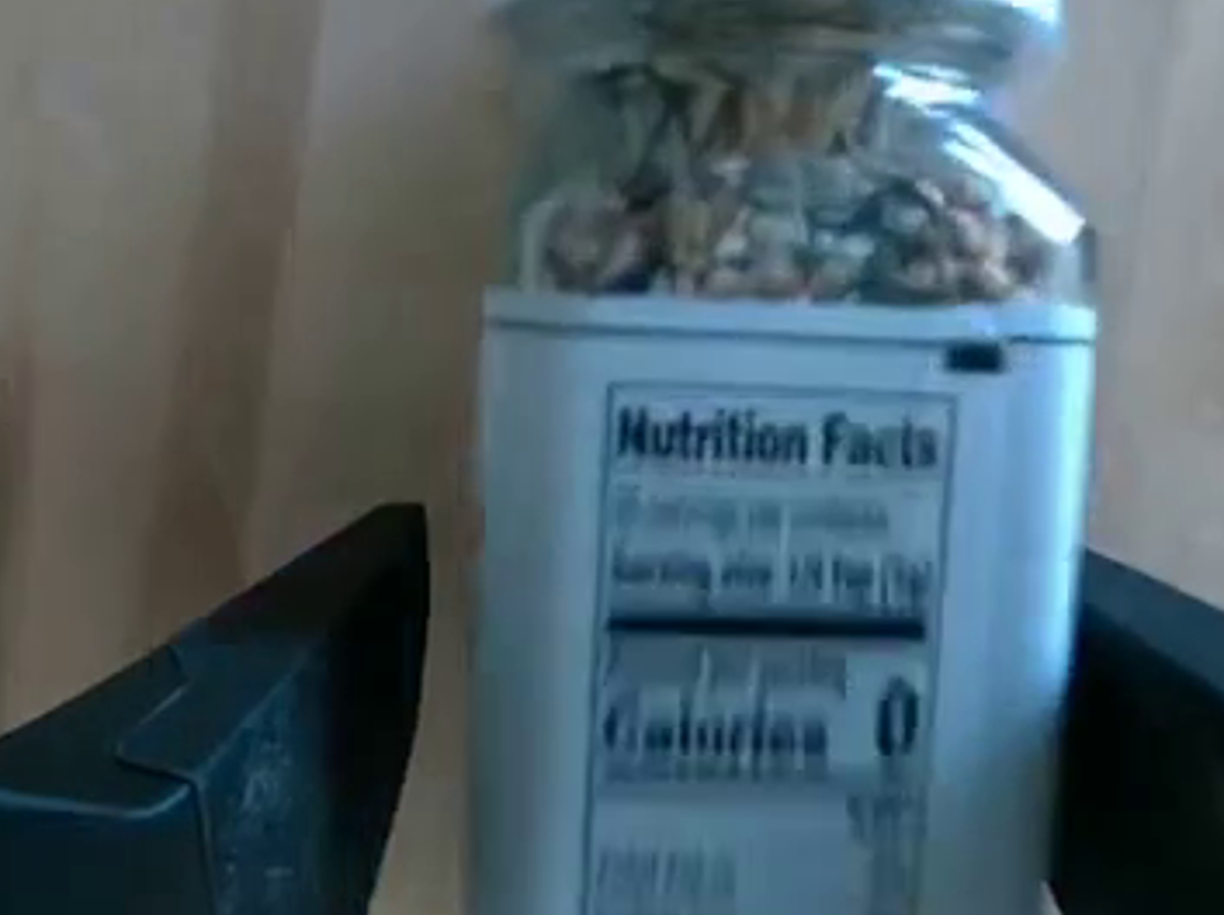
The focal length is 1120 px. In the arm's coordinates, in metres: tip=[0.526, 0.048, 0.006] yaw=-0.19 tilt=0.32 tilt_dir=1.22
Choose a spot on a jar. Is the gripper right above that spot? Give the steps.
Jar: at (788, 403)
Where the gripper would land: (697, 546)
Error right in the image ≈ 0.000 m
Error up in the image ≈ 0.016 m
Image right, in the arm's axes = (cos(yaw), sin(yaw)) = (cos(-0.19), sin(-0.19)) = (0.982, -0.189)
Image up, in the arm's axes = (-sin(yaw), cos(yaw)) = (0.189, 0.982)
Move = error right × image right + error up × image up = 0.000 × (0.982, -0.189) + 0.016 × (0.189, 0.982) = (0.003, 0.016) m
Target = tip + move = (0.526, 0.048) + (0.003, 0.016) = (0.529, 0.064) m
Distance to move = √(0.003² + 0.016²) = 0.016 m
Lined up (within 0.02 m)? 0.016 < 0.02, so yes
